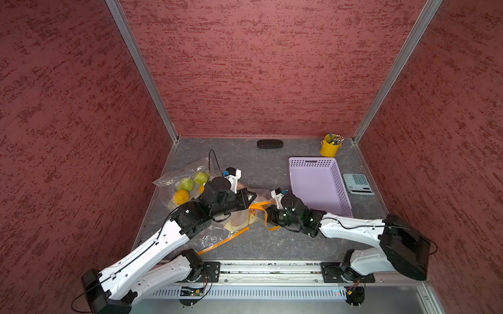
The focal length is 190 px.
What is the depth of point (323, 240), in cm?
83.9
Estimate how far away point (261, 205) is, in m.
0.671
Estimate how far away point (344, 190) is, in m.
0.911
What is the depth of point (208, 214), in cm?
52.2
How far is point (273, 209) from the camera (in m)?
0.717
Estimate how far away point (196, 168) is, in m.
1.047
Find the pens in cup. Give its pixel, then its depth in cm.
(335, 139), 99.7 cm
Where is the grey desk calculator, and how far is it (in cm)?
(356, 184), 100.1 cm
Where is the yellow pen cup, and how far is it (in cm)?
(329, 147), 107.5 cm
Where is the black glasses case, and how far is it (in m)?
(264, 143), 1.181 m
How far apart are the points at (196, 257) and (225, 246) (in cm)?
16.6
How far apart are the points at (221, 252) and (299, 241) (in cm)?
34.1
